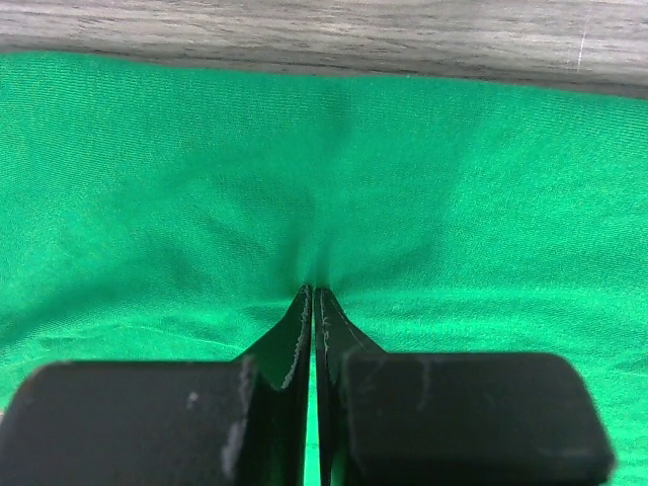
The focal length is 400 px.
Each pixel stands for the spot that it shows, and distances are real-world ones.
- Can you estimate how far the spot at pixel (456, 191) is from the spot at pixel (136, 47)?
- A string stretched from the spot at pixel (136, 47) to the spot at pixel (456, 191) would measure 100 mm.
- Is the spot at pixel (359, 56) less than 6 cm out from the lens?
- no
